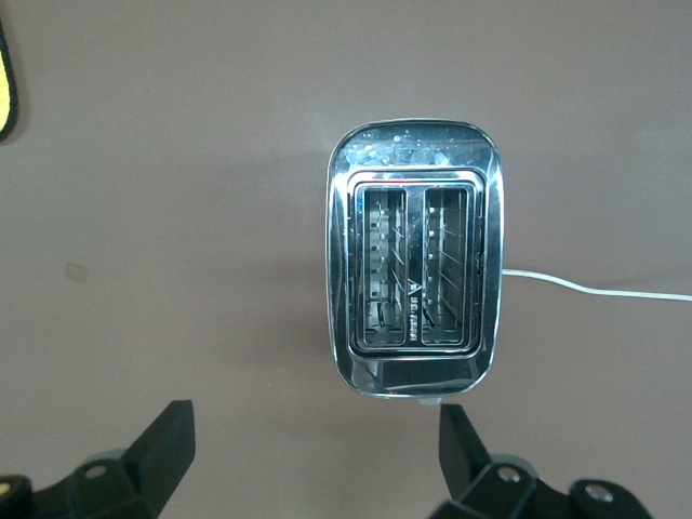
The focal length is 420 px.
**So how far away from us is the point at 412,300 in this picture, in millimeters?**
370 mm

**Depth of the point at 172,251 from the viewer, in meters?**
0.554 m

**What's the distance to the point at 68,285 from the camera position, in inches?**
22.2 in

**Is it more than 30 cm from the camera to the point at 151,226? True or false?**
true

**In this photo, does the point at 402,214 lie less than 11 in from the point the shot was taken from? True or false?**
false

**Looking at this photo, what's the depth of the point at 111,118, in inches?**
20.9 in

